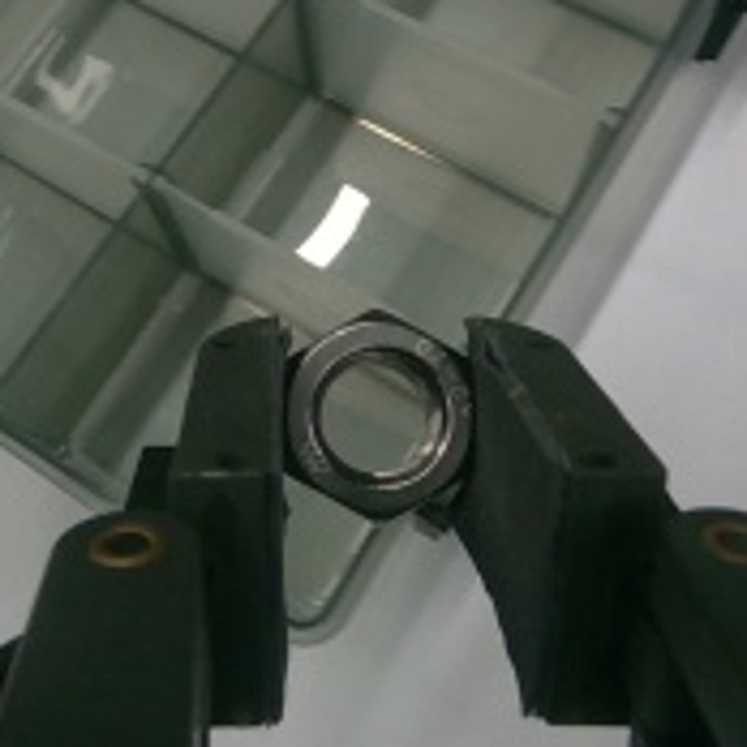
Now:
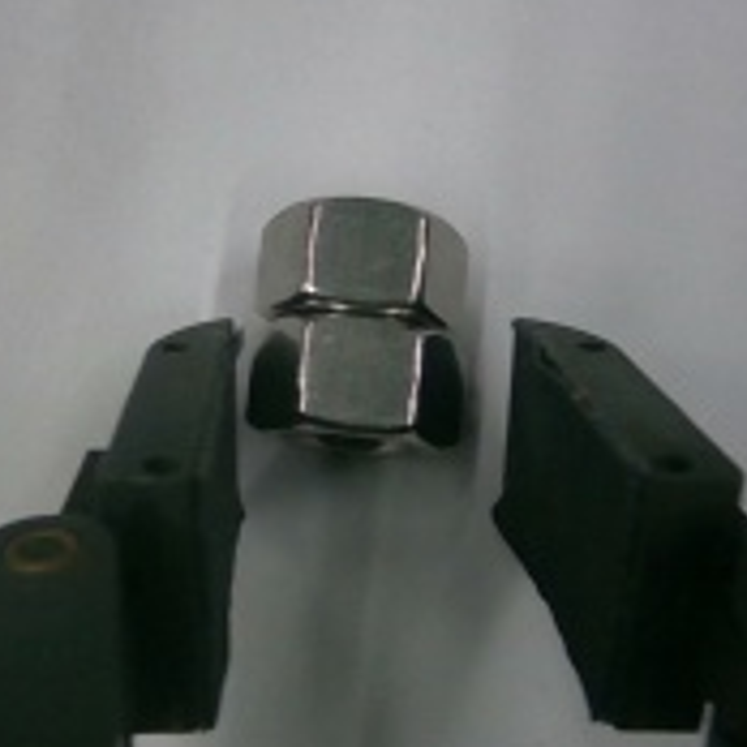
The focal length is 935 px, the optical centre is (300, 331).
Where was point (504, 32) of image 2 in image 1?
out of view
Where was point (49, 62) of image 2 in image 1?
out of view
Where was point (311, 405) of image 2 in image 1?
moved
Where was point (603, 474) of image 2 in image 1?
on the gripper
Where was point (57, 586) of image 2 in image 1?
on the gripper
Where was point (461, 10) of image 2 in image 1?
out of view
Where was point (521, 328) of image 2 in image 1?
on the gripper
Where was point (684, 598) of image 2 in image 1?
on the gripper
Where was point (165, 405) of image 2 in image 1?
on the gripper
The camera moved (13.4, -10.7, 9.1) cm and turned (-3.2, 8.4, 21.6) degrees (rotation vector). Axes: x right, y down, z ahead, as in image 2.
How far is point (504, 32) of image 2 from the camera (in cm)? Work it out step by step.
In image 1: out of view, so can't triangulate
Estimated depth ≈ 12.5 cm
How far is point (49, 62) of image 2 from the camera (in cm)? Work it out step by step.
In image 1: out of view, so can't triangulate
Estimated depth ≈ 12.5 cm
